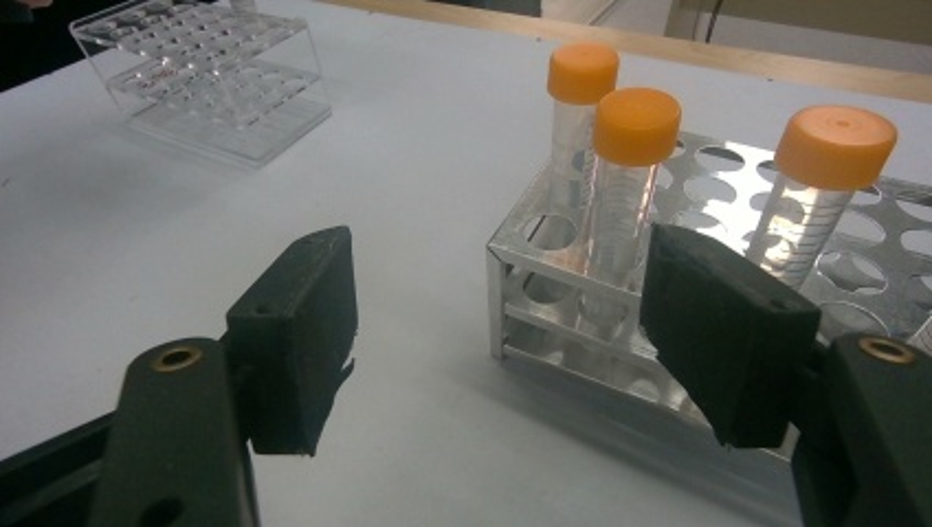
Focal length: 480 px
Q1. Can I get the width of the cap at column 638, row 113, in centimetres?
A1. 2.0

